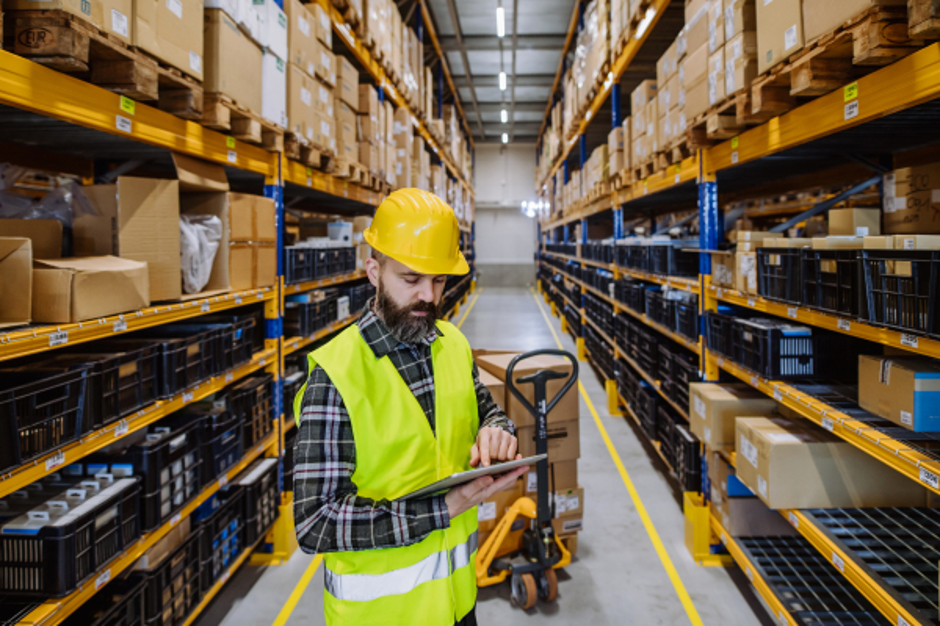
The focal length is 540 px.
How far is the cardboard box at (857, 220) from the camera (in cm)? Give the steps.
Edges: (828, 222), (879, 222)
Real size: about 25.0 cm
Apparent size = 879 - 828 = 51 px
Depth = focal length * real size / apparent size = 540 * 25.0 / 51 = 264.7 cm
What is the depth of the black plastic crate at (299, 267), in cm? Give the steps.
Edges: (292, 246), (292, 283)
Real size: about 26.9 cm
Apparent size = 283 - 246 = 37 px
Depth = focal length * real size / apparent size = 540 * 26.9 / 37 = 392.6 cm
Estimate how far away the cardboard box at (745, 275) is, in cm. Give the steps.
Edges: (745, 251), (746, 292)
Real size: about 22.5 cm
Apparent size = sqrt((746 - 745)^2 + (292 - 251)^2) = 41 px
Depth = focal length * real size / apparent size = 540 * 22.5 / 41 = 296.3 cm
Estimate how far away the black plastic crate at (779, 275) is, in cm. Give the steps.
Edges: (779, 247), (779, 300)
Real size: about 25.4 cm
Apparent size = 300 - 247 = 53 px
Depth = focal length * real size / apparent size = 540 * 25.4 / 53 = 258.8 cm
